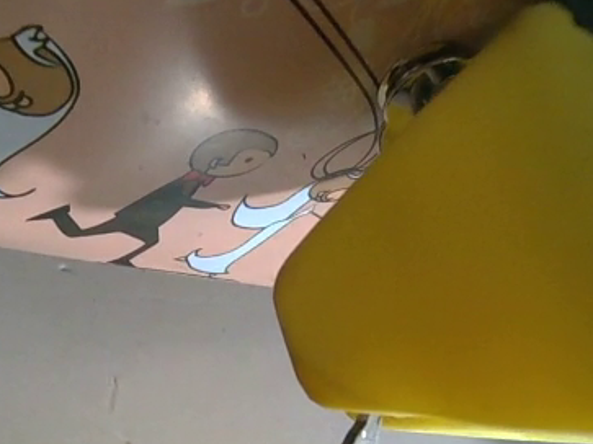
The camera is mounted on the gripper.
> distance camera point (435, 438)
Approximately 21.3 centimetres.
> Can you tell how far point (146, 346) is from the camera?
13.2 centimetres.
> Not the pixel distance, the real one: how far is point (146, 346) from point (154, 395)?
Approximately 1.1 centimetres.
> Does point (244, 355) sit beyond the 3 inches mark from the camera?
Yes
